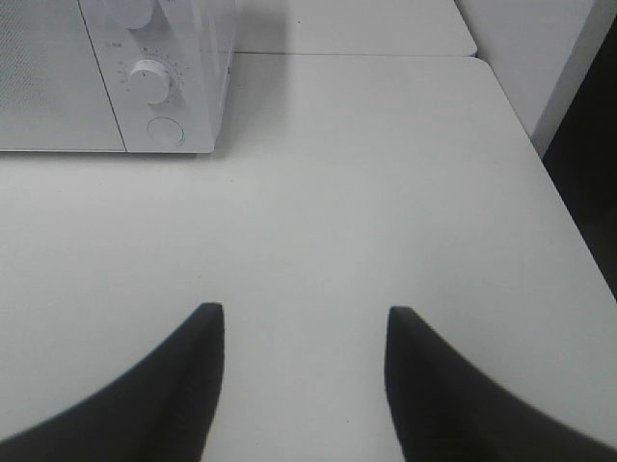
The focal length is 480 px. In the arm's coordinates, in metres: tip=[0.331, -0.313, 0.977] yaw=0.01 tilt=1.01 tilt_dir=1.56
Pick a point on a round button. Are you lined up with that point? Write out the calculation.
Round button: pixel (166, 129)
Where the gripper would land, going straight down: below the picture
Error right in the picture ~ -0.127 m
Error up in the picture ~ 0.313 m
Picture right, in the arm's axes = (cos(yaw), sin(yaw)) = (cos(0.01), sin(0.01)) = (1.000, 0.010)
Picture up, in the arm's axes = (-sin(yaw), cos(yaw)) = (-0.010, 1.000)
Move = error right * picture right + error up * picture up = -0.127 * (1.000, 0.010) + 0.313 * (-0.010, 1.000) = (-0.130, 0.312) m
Target = tip + move = (0.331, -0.313) + (-0.130, 0.312) = (0.201, -0.001) m
Distance to move = sqrt((-0.130)**2 + 0.312**2) = 0.338 m
Lined up (within 0.02 m)? 0.338 >= 0.02, so no
